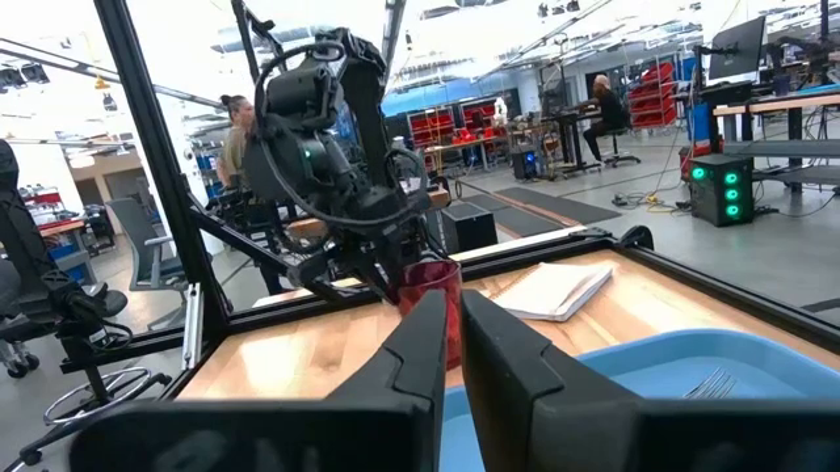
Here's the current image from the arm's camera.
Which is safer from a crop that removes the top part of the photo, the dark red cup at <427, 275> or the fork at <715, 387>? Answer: the fork
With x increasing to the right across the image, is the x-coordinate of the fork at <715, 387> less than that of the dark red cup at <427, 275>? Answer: no
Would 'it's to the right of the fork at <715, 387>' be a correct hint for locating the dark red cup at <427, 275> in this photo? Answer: no
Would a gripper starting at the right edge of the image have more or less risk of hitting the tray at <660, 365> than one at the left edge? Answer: more
